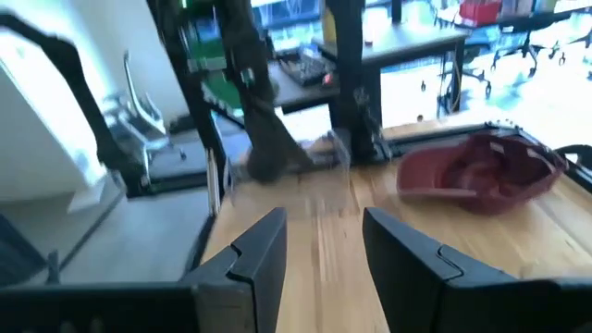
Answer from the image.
**Question:** Could you estimate how far pixel (64, 151) is from the camera? No need to be exact.
**Answer:** 9 feet

**Question:** Could you estimate how far pixel (184, 203) is from the camera? No need to be exact.
**Answer:** 8 feet

**Question:** Could you estimate how far pixel (34, 284) is from the camera? No need to be exact.
**Answer:** 6 feet

**Question:** Could you estimate how far pixel (568, 89) is from the camera? No need to be exact.
**Answer:** 9 feet

**Question:** Could you estimate how far pixel (20, 65) is from the camera? No need to be exact.
**Answer:** 8 feet

